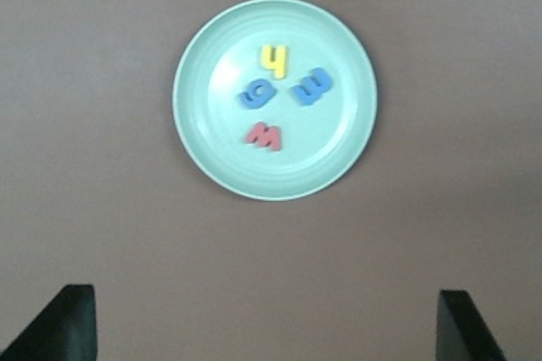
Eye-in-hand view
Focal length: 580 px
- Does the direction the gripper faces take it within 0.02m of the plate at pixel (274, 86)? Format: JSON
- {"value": false}
